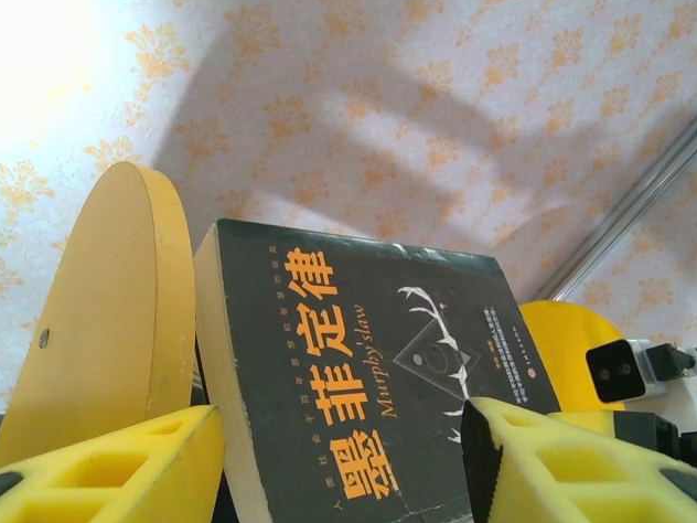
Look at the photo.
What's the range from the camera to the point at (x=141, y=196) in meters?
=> roughly 0.155 m
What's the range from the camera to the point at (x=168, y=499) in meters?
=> roughly 0.063 m
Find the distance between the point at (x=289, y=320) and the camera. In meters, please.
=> roughly 0.194 m
